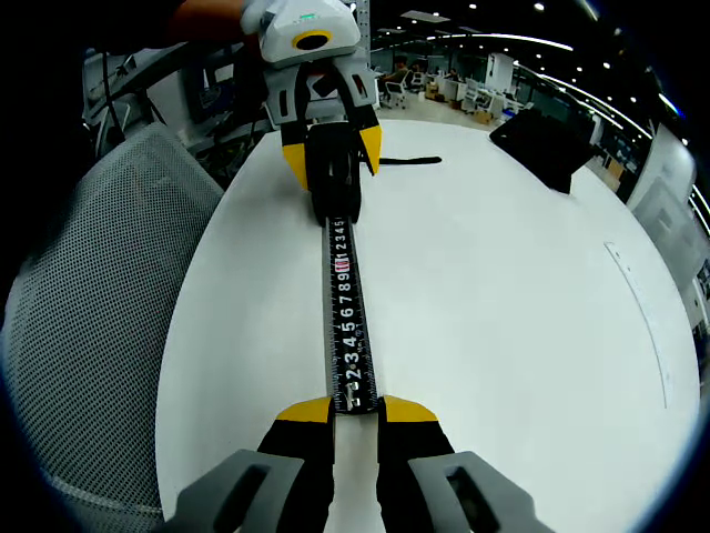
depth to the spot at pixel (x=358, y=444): 109 mm.
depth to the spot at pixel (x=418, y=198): 232 mm.
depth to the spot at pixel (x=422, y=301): 161 mm.
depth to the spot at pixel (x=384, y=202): 229 mm.
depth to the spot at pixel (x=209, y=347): 144 mm.
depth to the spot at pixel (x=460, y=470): 46 mm.
